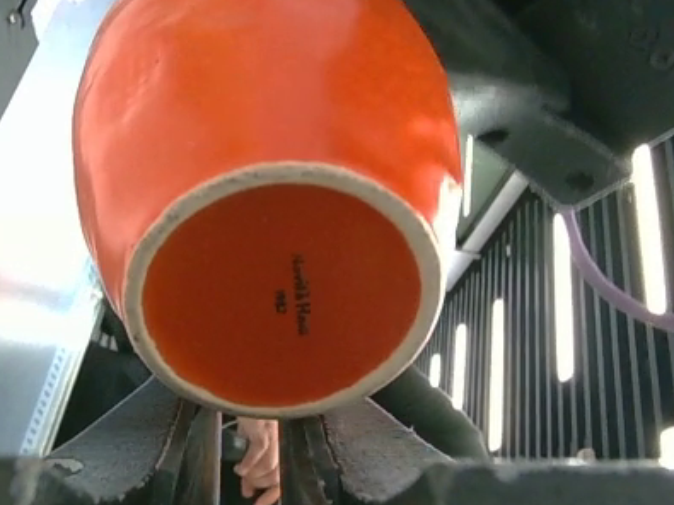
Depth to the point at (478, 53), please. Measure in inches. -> 5.8 inches
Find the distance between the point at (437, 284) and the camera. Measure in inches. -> 3.2 inches
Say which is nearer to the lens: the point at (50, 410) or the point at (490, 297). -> The point at (50, 410)
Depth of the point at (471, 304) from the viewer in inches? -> 143.1 inches
